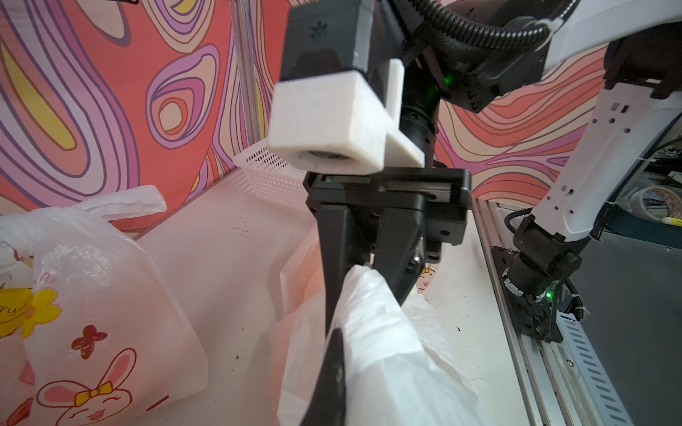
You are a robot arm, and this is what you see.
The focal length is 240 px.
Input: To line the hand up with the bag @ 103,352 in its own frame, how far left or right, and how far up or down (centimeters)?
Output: 23.4 centimeters to the left, 13.4 centimeters down
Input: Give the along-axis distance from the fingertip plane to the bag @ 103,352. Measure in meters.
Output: 0.086 meters
